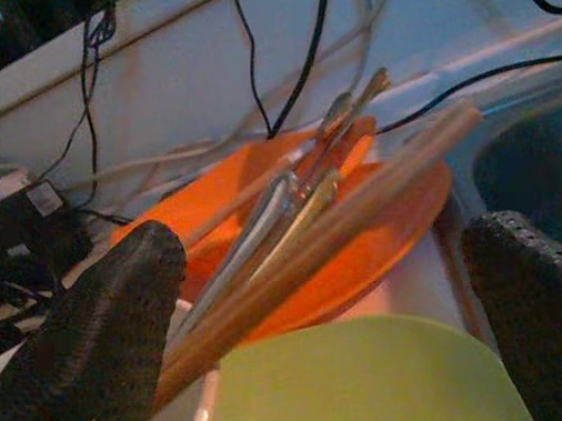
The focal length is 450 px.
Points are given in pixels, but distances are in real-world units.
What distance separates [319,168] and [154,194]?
30.6 cm

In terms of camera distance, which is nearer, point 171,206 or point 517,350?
point 517,350

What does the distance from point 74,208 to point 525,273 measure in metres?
0.569

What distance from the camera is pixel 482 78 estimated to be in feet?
1.419

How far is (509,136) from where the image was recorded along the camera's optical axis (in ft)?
1.151

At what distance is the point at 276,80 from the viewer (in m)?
0.455

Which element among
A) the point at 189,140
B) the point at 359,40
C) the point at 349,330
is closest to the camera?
the point at 349,330

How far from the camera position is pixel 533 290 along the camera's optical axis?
0.245ft

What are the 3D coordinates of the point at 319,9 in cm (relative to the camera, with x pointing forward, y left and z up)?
(39.4, -3.4, 17.7)

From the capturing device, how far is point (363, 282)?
0.733 ft

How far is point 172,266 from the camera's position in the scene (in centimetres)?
9.4

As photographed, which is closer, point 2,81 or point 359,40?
point 359,40

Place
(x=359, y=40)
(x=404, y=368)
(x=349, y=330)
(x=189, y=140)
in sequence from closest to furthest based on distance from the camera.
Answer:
(x=404, y=368) → (x=349, y=330) → (x=359, y=40) → (x=189, y=140)

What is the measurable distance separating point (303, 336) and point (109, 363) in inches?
5.32

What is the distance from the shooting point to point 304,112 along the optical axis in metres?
0.474

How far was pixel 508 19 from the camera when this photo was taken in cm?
41.0

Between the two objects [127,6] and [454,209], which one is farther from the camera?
[127,6]

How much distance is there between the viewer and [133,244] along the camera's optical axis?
8.6 centimetres

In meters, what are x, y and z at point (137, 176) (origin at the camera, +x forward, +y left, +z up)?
(0.542, 0.173, 0.041)

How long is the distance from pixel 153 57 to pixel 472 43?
1.049 feet

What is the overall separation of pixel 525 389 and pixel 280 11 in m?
0.412

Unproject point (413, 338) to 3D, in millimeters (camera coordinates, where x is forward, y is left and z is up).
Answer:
(165, -49, -47)

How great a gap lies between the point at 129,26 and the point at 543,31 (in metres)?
0.401
